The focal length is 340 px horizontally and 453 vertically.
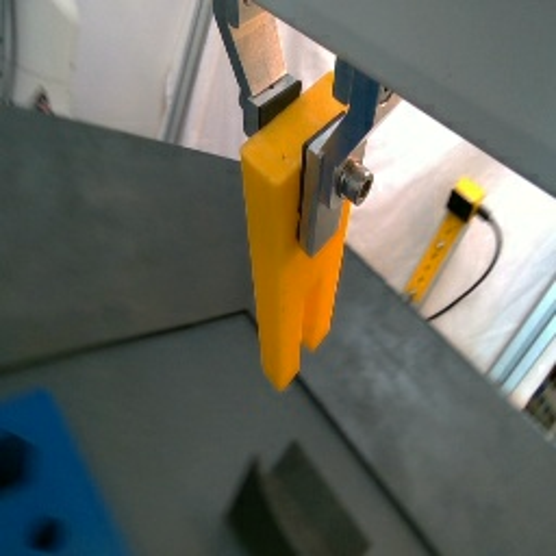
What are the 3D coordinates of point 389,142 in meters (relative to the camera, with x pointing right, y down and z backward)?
(0.247, -0.216, -0.705)

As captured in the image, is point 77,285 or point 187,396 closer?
point 77,285

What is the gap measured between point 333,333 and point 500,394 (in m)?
0.26

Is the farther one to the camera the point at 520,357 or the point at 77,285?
the point at 520,357

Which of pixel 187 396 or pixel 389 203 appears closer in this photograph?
pixel 187 396

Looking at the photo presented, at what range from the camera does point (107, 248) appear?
42.6 centimetres

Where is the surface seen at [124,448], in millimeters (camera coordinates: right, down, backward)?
(-152, 131, -349)

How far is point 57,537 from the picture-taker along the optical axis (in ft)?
0.77

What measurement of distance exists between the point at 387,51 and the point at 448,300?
63.9 centimetres

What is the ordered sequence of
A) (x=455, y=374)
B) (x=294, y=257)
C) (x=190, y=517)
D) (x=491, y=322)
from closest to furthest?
(x=294, y=257) → (x=190, y=517) → (x=455, y=374) → (x=491, y=322)

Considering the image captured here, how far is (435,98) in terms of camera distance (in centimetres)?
7.3

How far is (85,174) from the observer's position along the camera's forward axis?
1.348ft

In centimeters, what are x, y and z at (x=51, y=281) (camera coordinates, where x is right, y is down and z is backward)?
(-24.5, 0.1, -37.4)

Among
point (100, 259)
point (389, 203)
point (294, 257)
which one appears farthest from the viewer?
point (389, 203)

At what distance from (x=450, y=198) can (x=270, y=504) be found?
0.46 meters

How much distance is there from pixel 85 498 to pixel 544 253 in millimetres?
664

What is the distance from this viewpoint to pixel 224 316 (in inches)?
22.90

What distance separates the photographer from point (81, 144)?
410 mm

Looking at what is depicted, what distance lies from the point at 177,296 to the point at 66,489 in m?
0.27

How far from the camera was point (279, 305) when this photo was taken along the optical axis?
0.17 m

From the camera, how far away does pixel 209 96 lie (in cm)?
97.1

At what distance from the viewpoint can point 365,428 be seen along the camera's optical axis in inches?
20.11

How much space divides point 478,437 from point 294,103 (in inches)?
20.04
